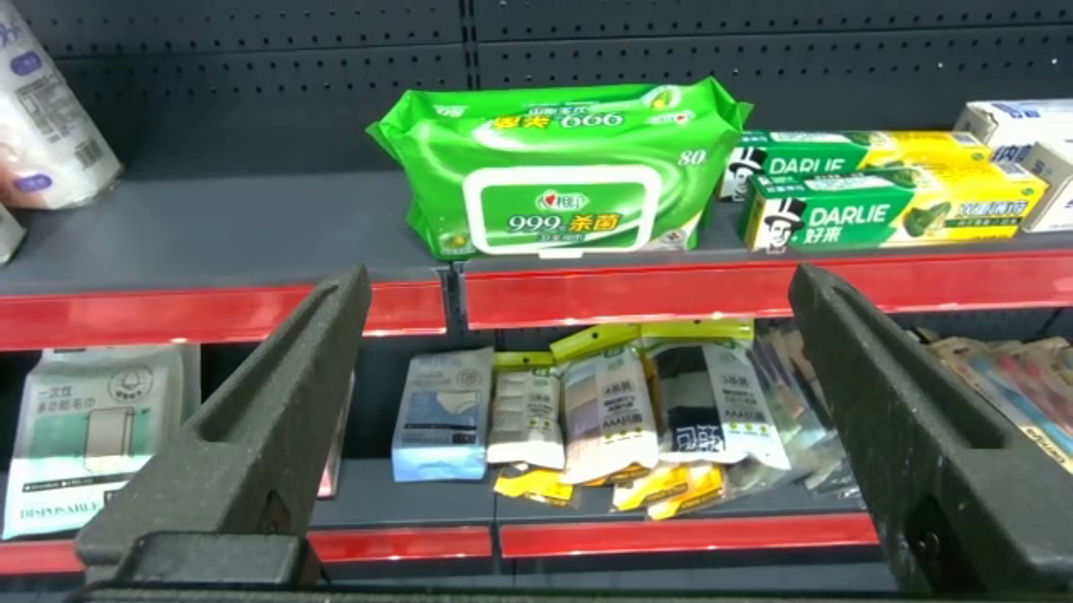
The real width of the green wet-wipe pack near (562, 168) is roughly 10.4cm.
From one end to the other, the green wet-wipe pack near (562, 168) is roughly 18.5cm.
